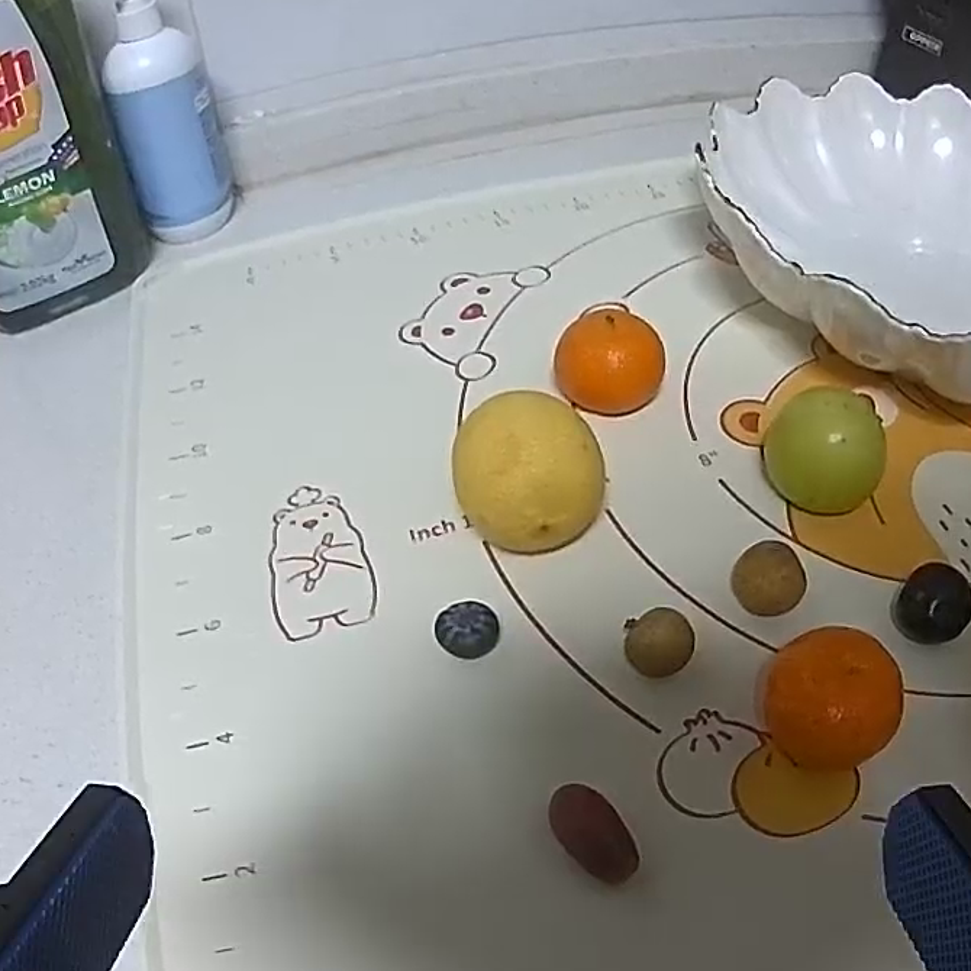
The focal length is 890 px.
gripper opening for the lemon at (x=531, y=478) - 5.2 centimetres
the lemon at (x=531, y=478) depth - 29.9 centimetres
